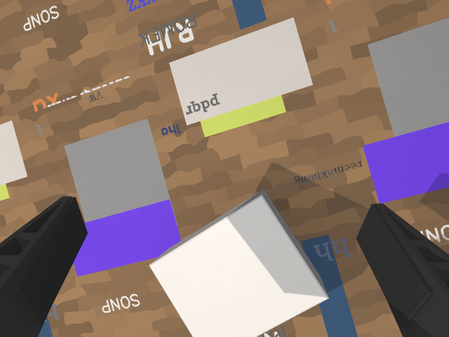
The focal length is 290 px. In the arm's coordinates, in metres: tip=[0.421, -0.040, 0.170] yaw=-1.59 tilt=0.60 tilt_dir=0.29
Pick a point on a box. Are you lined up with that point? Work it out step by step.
Box: pixel (240, 273)
Spot straight below the gripper: (246, 191)
Offset right in the picture ≈ 0.002 m
Offset up in the picture ≈ -0.040 m
Picture right, in the arm's axes = (cos(yaw), sin(yaw)) = (cos(-1.59), sin(-1.59)) = (-0.019, -1.000)
Picture up, in the arm's axes = (-sin(yaw), cos(yaw)) = (1.000, -0.019)
Move = offset right × picture right + offset up × picture up = 0.002 × (-0.019, -1.000) + (-0.040) × (1.000, -0.019) = (-0.040, -0.001) m
Goal = tip + move = (0.421, -0.040) + (-0.040, -0.001) = (0.381, -0.041) m
Distance to move = √((-0.040)² + (-0.001)²) = 0.040 m
Lined up (within 0.02 m)? 0.040 ≥ 0.02, so no
